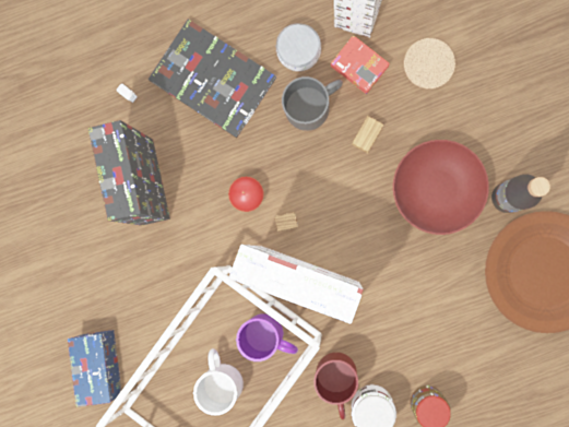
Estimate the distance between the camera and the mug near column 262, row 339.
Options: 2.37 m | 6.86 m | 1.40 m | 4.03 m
1.40 m
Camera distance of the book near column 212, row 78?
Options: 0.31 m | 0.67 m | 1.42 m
1.42 m
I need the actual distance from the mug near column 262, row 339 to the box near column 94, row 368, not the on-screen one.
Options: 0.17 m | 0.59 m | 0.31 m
0.31 m
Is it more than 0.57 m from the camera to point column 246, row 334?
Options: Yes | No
Yes
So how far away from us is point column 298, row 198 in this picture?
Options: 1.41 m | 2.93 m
1.41 m
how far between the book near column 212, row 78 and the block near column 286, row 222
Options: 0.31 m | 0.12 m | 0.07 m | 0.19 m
0.31 m
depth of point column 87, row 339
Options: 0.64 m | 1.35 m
1.35 m
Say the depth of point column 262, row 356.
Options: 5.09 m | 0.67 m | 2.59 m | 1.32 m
1.32 m
